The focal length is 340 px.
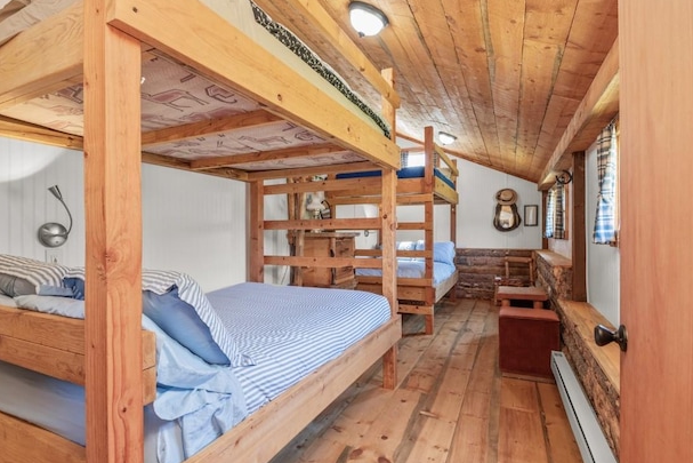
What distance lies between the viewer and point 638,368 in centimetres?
78

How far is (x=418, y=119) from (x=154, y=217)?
3.01 metres

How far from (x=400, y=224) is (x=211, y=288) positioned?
2.00 metres

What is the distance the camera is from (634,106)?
0.81m

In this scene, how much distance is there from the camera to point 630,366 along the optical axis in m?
0.83

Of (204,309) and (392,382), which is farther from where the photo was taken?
(392,382)

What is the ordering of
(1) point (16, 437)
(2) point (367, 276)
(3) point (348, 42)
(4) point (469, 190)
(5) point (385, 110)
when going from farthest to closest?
(4) point (469, 190), (2) point (367, 276), (5) point (385, 110), (3) point (348, 42), (1) point (16, 437)

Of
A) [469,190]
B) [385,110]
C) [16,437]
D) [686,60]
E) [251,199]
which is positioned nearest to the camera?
[686,60]

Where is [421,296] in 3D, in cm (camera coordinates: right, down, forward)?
(84, 73, 383)

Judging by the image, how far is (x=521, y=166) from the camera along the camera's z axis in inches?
191

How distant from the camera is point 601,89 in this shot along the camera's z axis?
5.31 feet

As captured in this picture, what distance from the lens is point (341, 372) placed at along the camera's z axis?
165cm

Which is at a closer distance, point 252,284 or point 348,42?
point 348,42

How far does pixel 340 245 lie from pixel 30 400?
311 cm

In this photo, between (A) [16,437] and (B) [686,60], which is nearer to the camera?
(B) [686,60]

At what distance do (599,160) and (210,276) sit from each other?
300 centimetres

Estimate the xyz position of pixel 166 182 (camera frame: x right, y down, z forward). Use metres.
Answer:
(-1.36, -0.37, 2.58)

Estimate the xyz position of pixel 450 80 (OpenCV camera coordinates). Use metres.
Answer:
(0.76, -1.10, 2.51)

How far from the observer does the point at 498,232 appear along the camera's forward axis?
19.3 feet

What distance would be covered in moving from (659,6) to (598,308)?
7.42ft

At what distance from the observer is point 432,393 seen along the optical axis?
238 centimetres

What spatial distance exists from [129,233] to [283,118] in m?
0.74

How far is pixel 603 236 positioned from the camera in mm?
1985
